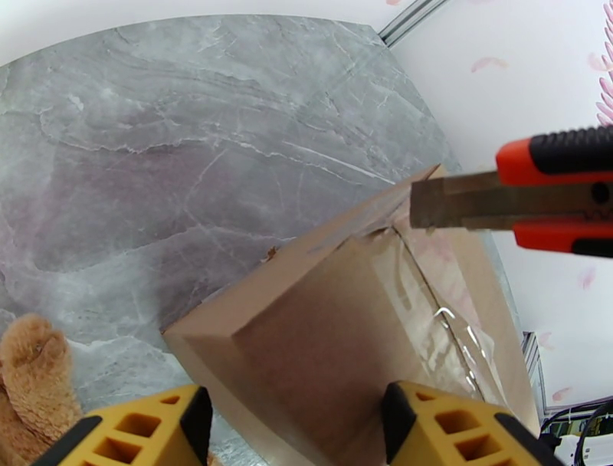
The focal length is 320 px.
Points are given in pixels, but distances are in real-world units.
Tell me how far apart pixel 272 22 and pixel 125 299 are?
385mm

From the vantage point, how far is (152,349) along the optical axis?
0.662 ft

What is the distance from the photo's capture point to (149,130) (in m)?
0.242

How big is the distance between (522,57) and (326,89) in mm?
397

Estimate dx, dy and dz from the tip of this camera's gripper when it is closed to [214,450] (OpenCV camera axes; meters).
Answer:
(-0.068, 0.113, 0.110)

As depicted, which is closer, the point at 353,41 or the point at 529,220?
the point at 529,220

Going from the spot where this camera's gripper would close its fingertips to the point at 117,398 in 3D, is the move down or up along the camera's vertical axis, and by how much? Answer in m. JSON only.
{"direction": "down", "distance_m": 0.063}

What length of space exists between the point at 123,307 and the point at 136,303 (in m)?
0.011

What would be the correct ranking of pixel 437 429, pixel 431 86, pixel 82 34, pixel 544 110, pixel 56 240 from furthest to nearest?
pixel 431 86 > pixel 544 110 > pixel 82 34 > pixel 56 240 > pixel 437 429

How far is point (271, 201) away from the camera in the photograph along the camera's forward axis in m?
0.288

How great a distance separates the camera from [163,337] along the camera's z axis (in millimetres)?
204

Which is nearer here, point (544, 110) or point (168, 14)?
point (168, 14)

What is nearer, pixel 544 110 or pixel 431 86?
pixel 544 110

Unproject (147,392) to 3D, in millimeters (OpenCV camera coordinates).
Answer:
(-108, 108, 190)

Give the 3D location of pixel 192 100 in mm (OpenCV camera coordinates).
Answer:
(-101, -132, 271)

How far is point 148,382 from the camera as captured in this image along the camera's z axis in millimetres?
193

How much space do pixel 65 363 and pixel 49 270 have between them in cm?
9.2

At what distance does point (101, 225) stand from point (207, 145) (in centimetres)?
11.6

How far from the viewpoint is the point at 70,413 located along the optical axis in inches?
4.51

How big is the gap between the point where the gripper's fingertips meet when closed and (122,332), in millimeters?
165

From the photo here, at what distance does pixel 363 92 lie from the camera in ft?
1.364

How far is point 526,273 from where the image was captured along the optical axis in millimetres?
549

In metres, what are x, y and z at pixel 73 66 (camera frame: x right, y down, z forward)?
(-0.217, -0.166, 0.209)

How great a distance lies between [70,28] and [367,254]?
1.134 feet

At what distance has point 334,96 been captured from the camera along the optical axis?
37.9 cm

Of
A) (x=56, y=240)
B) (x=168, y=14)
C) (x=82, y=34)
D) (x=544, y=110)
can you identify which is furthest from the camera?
(x=544, y=110)

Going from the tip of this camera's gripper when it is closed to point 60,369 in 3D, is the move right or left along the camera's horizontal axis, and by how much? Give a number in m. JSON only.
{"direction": "left", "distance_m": 0.120}
